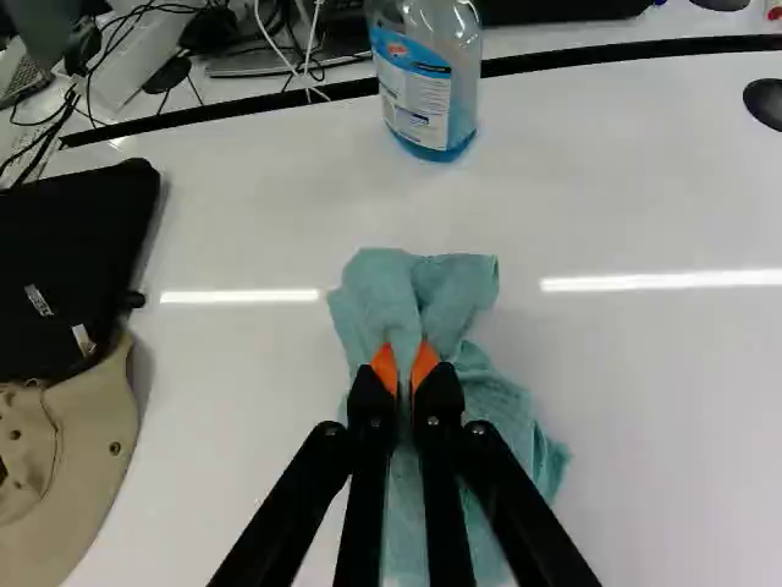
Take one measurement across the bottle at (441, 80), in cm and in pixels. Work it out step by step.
Actual size ≈ 9.6 cm
Edges: (379, 80), (478, 80)
Size in pixels = 478 - 379 = 99 px
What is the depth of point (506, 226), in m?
0.299
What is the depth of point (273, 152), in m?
0.382
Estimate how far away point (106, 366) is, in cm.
27.7
